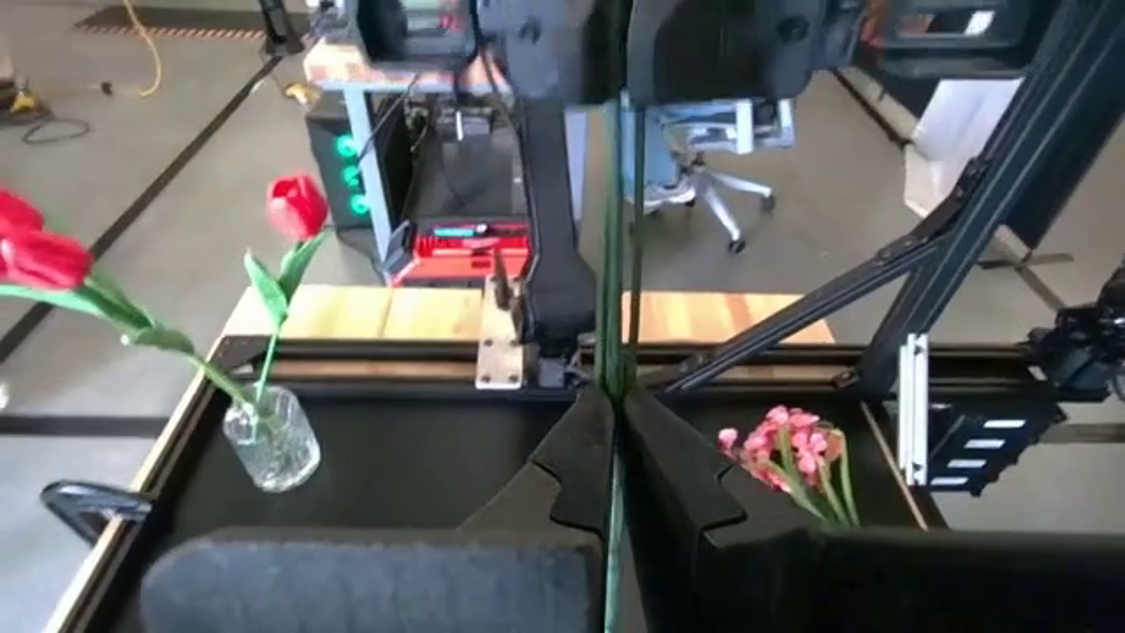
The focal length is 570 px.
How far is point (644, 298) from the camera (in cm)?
76.1
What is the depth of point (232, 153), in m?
2.757
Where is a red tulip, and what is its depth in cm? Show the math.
Location: (299, 204)
Endpoints: (297, 176), (297, 240)
Span in the image = 240 - 176 = 64 px
True span ~ 4.2 cm
Distance = focal length * true span / span in the image = 570 * 4.2 / 64 = 37.4 cm
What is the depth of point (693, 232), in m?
2.336
